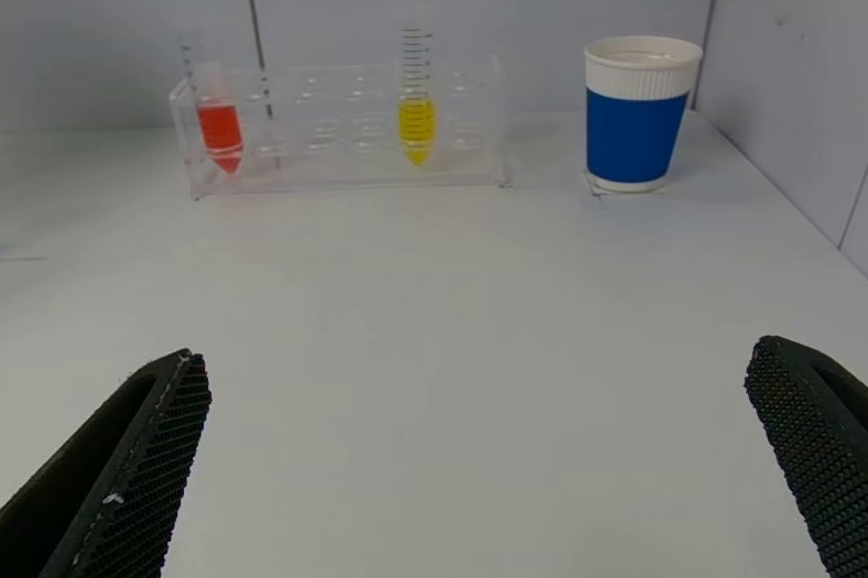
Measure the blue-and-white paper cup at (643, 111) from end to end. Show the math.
Physical size ≈ 10.7 cm
Edges: (643, 36), (643, 191)
Size in pixels = 191 - 36 = 155 px
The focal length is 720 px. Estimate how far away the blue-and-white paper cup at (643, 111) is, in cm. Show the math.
Distance from the camera = focal length × physical size / size in pixels = 720 × 10.7 / 155 = 49.7 cm
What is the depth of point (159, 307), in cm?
41.4
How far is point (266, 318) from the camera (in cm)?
40.2
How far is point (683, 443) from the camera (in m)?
0.311
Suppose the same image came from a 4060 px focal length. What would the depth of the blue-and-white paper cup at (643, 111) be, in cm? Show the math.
Distance from the camera = focal length × physical size / size in pixels = 4060 × 10.7 / 155 = 280.3 cm
